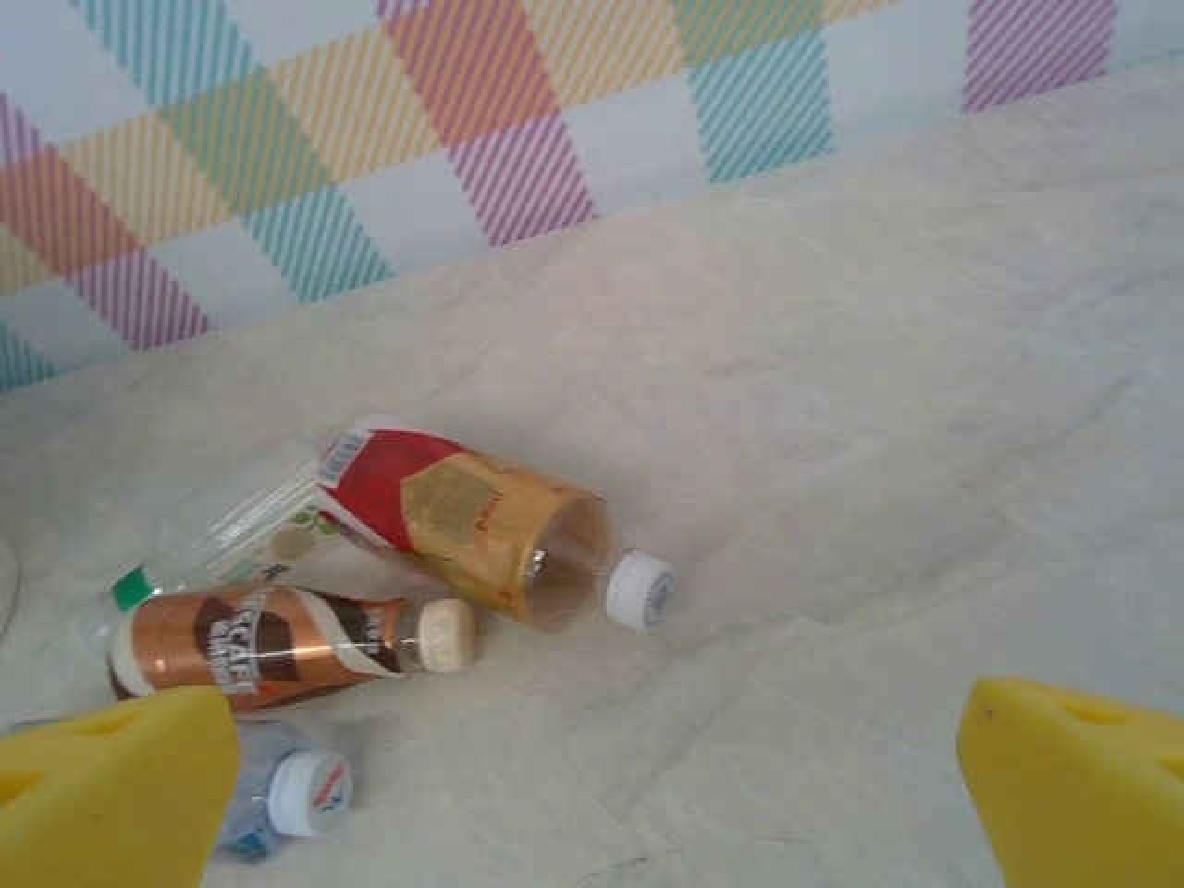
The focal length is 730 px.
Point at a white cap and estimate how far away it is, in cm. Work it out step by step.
Pixel: (642, 578)
Endpoints: (625, 623), (651, 558)
Apparent size = √((651 - 625)² + (623 - 558)²) = 70 px
Real size ≈ 2.8 cm
Distance from the camera = focal length · real size / apparent size = 730 · 2.8 / 70 = 29.2 cm
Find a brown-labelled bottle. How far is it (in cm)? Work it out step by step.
Pixel: (278, 646)
Endpoints: (110, 647), (476, 647)
Apparent size = 476 - 110 = 366 px
Real size ≈ 16.8 cm
Distance from the camera = focal length · real size / apparent size = 730 · 16.8 / 366 = 33.5 cm
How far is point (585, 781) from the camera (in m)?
0.293
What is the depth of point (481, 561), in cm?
29.9
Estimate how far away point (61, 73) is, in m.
0.472
